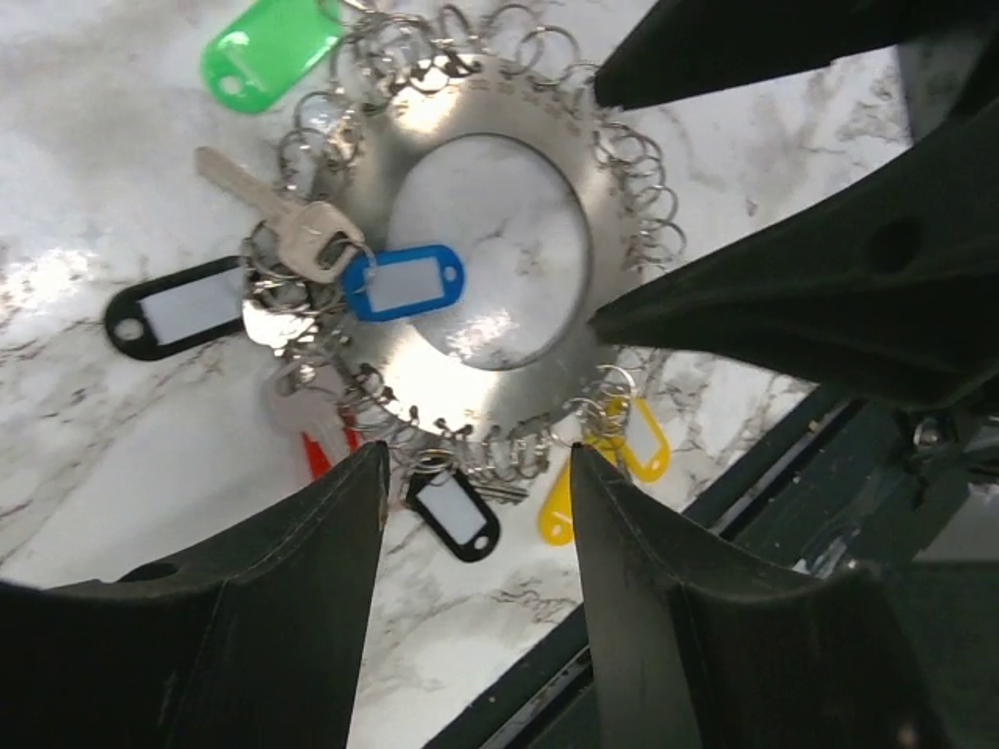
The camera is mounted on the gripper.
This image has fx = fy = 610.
Considering the black tag at 445,500 and the green tag at 275,42, which is farther from the gripper's fingertip position?
1) the green tag 2) the black tag
1) the green tag
Toward the black tag at 445,500 in the image: is the blue tag at 411,281 moved up or down?
1) up 2) down
2) down
Seen in this image, does the gripper lie right or left of the blue tag at 411,281?
1) left 2) right
2) right
Gripper fingertips to the silver key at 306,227, straight line: at most 0.2 m?
1) No 2) Yes
2) Yes
